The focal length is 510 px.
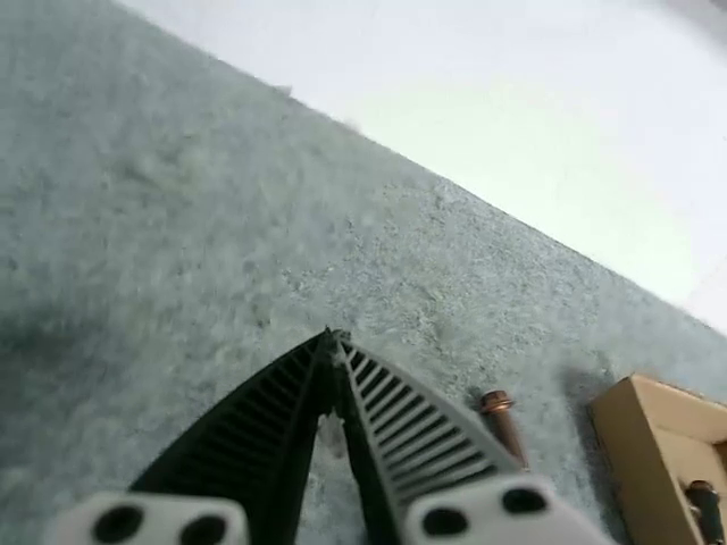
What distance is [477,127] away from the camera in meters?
0.429

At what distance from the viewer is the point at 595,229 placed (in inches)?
19.32

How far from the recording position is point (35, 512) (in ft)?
0.541

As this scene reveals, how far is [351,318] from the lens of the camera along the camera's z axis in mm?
292

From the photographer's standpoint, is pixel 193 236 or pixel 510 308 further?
pixel 510 308

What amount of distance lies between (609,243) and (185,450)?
49.6cm

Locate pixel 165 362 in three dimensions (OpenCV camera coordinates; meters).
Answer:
(-0.085, 0.038, 0.219)

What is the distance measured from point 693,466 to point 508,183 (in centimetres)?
26.3

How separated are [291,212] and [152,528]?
269 millimetres

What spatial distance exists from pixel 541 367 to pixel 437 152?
0.664ft

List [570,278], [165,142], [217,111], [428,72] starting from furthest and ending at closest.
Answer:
[570,278] → [428,72] → [217,111] → [165,142]

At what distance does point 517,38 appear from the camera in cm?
37.8

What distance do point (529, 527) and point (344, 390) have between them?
52 mm

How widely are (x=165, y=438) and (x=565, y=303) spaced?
33.8 cm

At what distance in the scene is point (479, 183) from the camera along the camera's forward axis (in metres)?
0.464

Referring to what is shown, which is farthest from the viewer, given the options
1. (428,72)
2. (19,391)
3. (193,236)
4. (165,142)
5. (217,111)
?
(428,72)

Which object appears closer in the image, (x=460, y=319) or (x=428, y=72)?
(x=460, y=319)

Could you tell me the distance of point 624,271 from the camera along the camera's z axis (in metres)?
0.522

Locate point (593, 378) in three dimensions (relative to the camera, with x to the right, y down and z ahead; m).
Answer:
(0.169, 0.077, 0.379)

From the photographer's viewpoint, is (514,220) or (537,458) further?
(514,220)

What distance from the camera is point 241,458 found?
87mm

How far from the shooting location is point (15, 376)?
187mm

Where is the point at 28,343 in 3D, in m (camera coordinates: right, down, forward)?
(-0.129, 0.027, 0.197)
